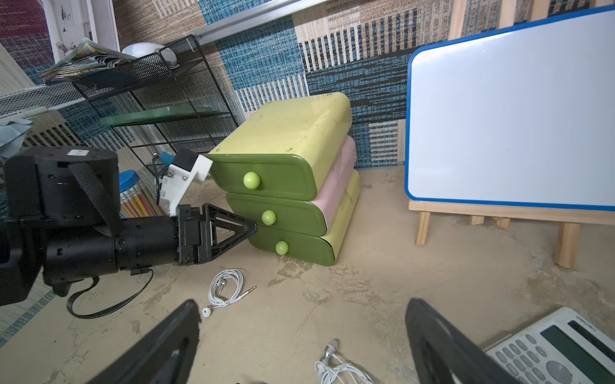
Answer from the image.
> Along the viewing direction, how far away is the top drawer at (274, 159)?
About 28.8 cm.
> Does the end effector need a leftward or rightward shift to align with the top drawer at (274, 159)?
Left.
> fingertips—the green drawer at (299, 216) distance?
About 24.9 cm.
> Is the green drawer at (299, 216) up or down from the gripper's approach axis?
Down.
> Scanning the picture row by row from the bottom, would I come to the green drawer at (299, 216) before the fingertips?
No.
